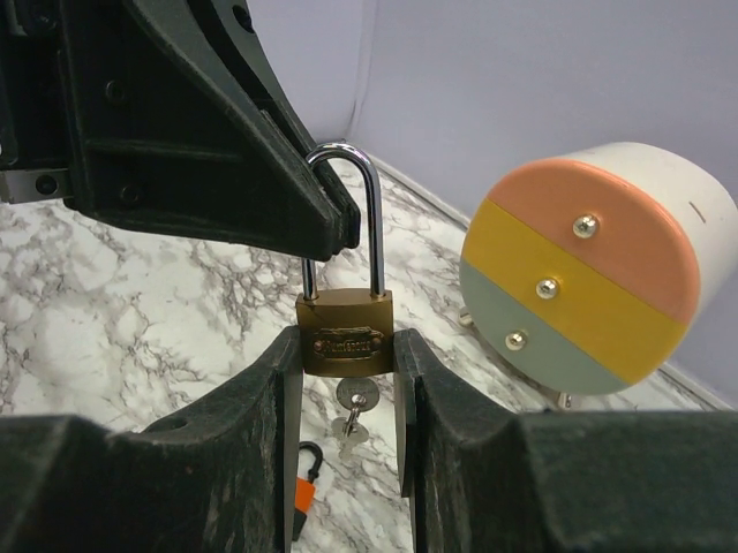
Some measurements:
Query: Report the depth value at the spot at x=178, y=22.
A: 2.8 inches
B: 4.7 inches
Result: B
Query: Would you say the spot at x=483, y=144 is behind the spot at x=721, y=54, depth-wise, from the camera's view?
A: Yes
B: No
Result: A
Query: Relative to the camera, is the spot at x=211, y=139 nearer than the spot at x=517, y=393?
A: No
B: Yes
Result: B
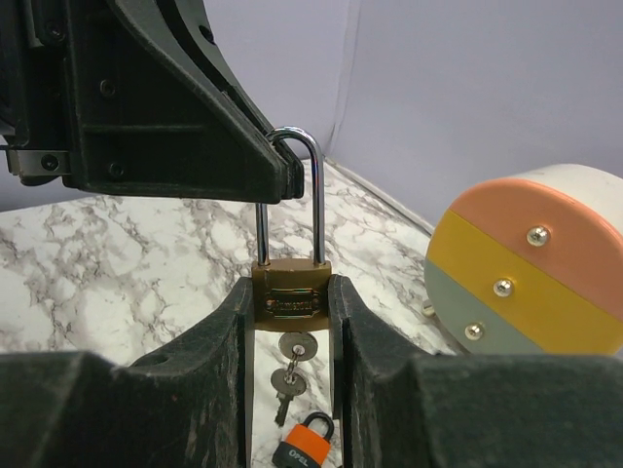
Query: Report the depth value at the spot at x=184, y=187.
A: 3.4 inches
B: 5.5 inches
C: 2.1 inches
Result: B
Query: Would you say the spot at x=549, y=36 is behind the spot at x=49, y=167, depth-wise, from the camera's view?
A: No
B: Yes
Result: B
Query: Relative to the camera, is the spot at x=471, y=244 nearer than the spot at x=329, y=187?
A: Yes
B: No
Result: A
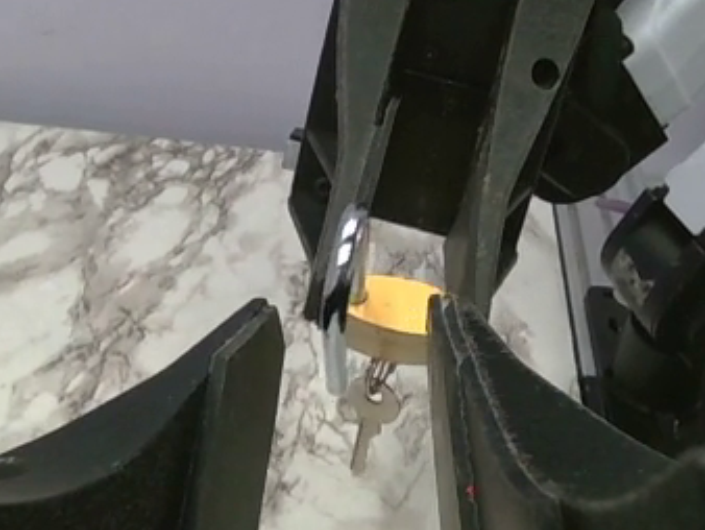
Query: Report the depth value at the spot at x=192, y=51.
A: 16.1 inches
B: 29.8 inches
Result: B
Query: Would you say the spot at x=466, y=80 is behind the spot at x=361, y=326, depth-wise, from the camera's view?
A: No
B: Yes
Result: B
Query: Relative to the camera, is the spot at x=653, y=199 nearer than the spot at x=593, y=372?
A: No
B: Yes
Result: B
